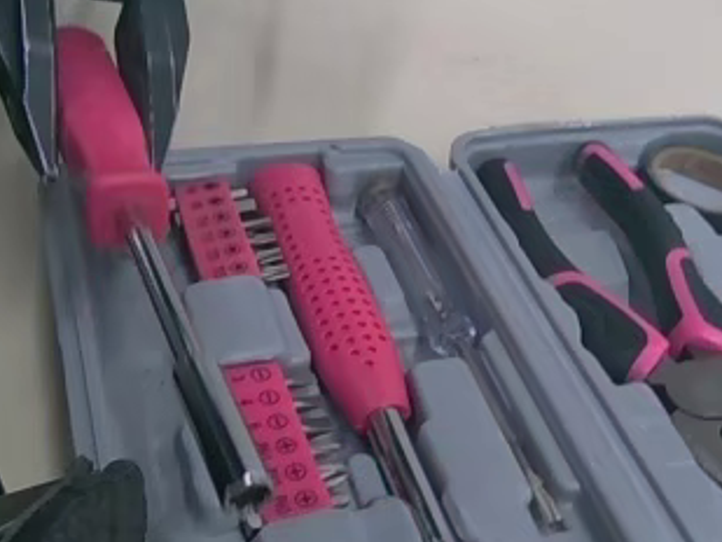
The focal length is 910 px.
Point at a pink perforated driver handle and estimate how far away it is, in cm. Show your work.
Location: (106, 153)
Edges: (61, 150), (139, 125)
Size in pixels = √((139 - 61)² + (150 - 125)²) = 82 px
Real size ≈ 2.0 cm
Distance = focal length × real size / size in pixels = 910 × 2.0 / 82 = 22.2 cm
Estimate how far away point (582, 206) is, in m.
0.312
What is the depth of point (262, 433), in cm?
21.3
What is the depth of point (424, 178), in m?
0.289
